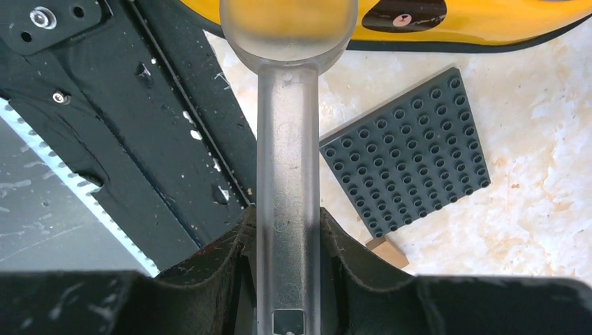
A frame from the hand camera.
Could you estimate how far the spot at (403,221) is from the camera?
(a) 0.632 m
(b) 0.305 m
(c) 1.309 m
b
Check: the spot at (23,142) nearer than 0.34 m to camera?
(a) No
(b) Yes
b
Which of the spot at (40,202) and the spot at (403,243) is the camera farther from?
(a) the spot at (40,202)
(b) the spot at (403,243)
b
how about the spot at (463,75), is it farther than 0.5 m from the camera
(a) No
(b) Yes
a
